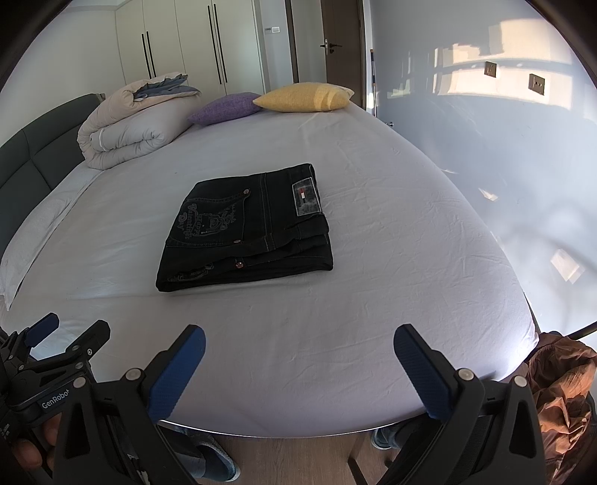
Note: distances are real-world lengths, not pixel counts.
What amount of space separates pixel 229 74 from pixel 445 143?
2447mm

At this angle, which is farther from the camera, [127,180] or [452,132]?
[452,132]

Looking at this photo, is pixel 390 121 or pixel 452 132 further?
pixel 390 121

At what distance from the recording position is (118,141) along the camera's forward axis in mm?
832

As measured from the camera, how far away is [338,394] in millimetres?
209

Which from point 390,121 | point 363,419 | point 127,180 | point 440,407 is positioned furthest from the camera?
point 390,121

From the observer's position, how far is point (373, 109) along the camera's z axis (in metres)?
2.437

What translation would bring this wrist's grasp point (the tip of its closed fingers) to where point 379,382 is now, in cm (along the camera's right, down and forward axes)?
(8.5, 9.9, 8.1)

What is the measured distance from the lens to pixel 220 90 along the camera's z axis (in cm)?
210.5

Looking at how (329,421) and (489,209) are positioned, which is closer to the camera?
(329,421)

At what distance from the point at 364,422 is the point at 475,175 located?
149.9cm

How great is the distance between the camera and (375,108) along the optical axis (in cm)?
231.2

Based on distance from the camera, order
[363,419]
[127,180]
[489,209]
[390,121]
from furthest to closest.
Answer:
[390,121] > [489,209] > [127,180] > [363,419]

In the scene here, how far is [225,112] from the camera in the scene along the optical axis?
3.355ft

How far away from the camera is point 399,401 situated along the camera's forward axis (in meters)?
0.196

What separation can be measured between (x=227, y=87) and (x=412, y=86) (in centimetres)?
207.0

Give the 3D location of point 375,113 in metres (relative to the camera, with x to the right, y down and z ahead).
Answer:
(0.952, -1.781, 2.345)

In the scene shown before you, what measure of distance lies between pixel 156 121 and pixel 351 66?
2.464m

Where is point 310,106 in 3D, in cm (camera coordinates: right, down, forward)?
(5.3, -73.2, 94.8)

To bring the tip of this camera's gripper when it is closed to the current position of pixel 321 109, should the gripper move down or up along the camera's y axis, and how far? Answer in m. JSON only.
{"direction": "up", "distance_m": 0.756}

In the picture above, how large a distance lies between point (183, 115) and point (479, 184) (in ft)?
6.020

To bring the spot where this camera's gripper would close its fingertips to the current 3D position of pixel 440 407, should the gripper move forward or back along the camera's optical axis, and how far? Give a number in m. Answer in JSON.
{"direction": "back", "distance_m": 0.068}

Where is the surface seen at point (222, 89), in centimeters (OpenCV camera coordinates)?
(-92.2, -200.2, 210.7)

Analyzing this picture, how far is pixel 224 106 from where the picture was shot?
1011mm

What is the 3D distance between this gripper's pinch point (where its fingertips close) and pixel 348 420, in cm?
16.1

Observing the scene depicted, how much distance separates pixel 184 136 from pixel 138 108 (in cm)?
33.7

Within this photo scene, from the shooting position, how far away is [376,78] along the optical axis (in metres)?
2.044
